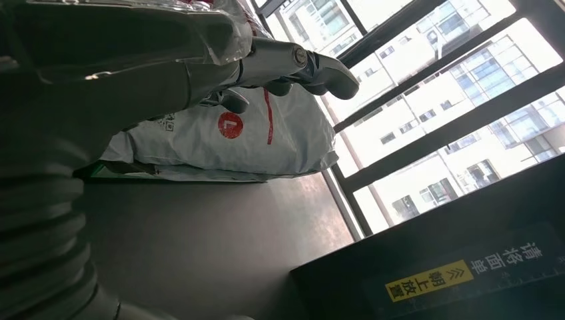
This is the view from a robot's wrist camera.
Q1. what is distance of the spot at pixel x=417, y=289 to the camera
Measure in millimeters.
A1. Estimated at 300 mm.

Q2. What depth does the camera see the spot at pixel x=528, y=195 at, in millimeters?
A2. Depth: 254 mm.

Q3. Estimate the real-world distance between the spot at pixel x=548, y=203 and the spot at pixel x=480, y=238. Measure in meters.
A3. Around 0.062 m, point to point.

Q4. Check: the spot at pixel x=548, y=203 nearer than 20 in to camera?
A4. yes

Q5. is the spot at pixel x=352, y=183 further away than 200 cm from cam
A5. yes

